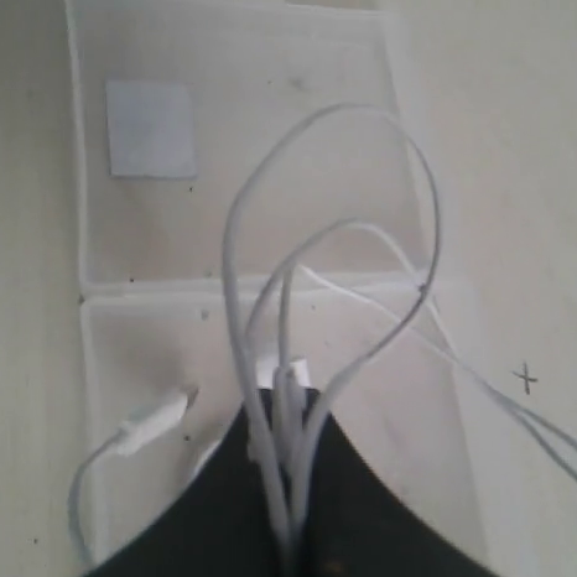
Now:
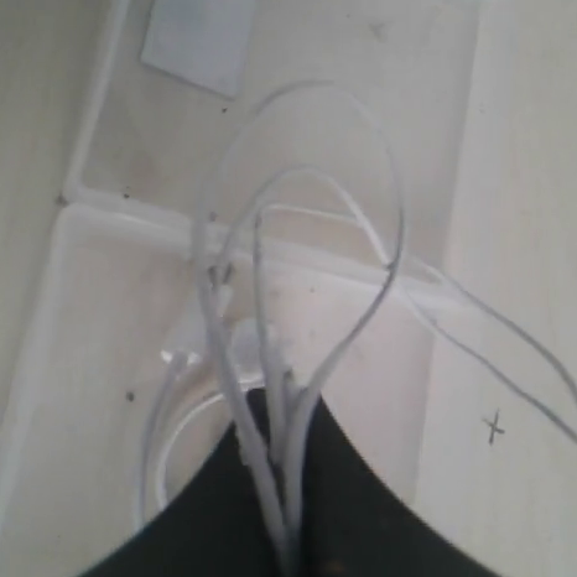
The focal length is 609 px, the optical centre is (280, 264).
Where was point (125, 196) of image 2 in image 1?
[131, 280]
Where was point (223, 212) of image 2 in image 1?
[213, 267]
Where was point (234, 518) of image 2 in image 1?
on the gripper
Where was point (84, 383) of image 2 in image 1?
[139, 439]
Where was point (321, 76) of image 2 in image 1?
[262, 134]
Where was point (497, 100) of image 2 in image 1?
[425, 100]
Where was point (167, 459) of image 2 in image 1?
hidden
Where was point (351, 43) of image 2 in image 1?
[279, 101]
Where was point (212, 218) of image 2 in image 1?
[208, 275]
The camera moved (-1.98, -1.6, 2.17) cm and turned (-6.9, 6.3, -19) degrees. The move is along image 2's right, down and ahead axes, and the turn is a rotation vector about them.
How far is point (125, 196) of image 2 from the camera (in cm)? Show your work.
Same point in image 1: (131, 280)
Lens distortion: small
Corrected for the turn = (131, 280) rotated by (6.9, -6.3, 19) degrees = (73, 144)
Disparity in x = 73 - 125 = -52 px
Pixels from centre = 73 - 280 = -207 px
Depth = (focal length * move right - pixels from centre * move ahead) / disparity = (609 * (-1.98) - (-207) * 2.17) / (-52) = (-1205.82 - (-449.19)) / (-52) = -756.63 / (-52) = 14.6 cm
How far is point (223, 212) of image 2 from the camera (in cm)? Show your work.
Same point in image 1: (213, 267)
Lens distortion: small
Corrected for the turn = (213, 267) rotated by (6.9, -6.3, 19) degrees = (159, 160)
Disparity in x = 159 - 223 = -64 px
Pixels from centre = 159 - 280 = -121 px
Depth = (focal length * move right - pixels from centre * move ahead) / disparity = (609 * (-1.98) - (-121) * 2.17) / (-64) = (-1205.82 - (-262.57)) / (-64) = -943.25 / (-64) = 14.7 cm
